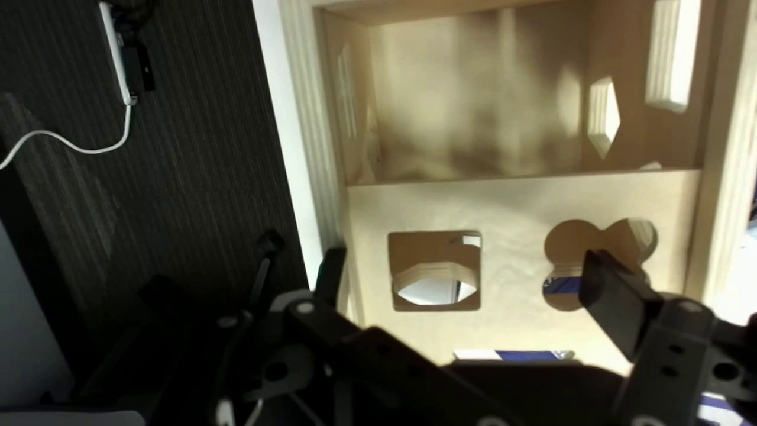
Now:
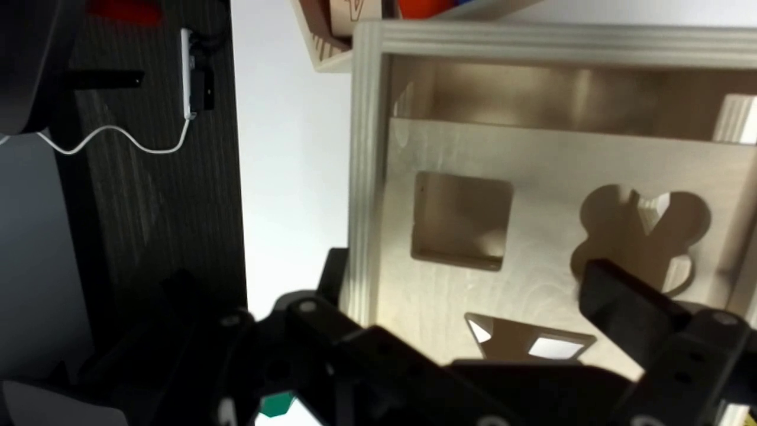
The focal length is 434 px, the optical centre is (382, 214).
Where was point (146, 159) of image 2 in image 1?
[89, 162]
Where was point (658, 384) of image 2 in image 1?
on the gripper
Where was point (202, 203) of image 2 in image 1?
[164, 198]
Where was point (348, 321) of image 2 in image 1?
on the gripper
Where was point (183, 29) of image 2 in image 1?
[102, 4]
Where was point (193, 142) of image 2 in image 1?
[140, 131]
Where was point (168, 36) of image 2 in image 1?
[86, 18]
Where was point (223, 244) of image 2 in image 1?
[196, 237]
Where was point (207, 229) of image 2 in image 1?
[175, 224]
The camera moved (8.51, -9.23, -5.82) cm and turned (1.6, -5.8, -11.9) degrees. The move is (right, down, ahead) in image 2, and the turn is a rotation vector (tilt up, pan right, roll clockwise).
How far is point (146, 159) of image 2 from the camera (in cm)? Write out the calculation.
Match in image 1: (89, 162)
Lens distortion: small
With the camera's turn undone = (89, 162) rotated by (-1.6, 5.8, 11.9) degrees = (164, 126)
Disparity in y = 126 − 159 = -33 px
Pixels from centre = 126 − 214 = -88 px
Depth = (focal length × move down − pixels from centre × move ahead) / disparity = (434 × (-9.23) − (-88) × (-5.82)) / (-33) = (-4005.82 − 512.16) / (-33) = -4517.98 / (-33) = 136.9 cm
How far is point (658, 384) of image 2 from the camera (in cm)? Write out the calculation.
Match in image 1: it moves with the camera, so can't triangulate
Depth by eye ≈ 7.9 cm
